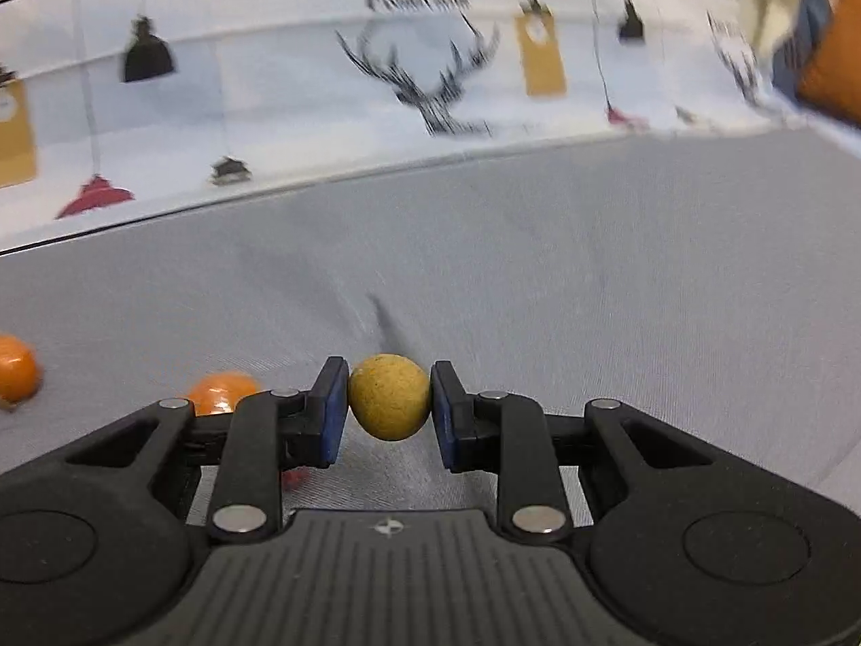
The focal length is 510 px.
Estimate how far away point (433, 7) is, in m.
0.52
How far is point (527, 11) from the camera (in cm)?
55.5
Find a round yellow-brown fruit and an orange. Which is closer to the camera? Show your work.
Round yellow-brown fruit: pixel (390, 387), depth ≈ 12.9 cm
Orange: pixel (9, 368), depth ≈ 20.6 cm
Depths: 12.9 < 20.6
Closer: round yellow-brown fruit
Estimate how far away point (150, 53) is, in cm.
43.5
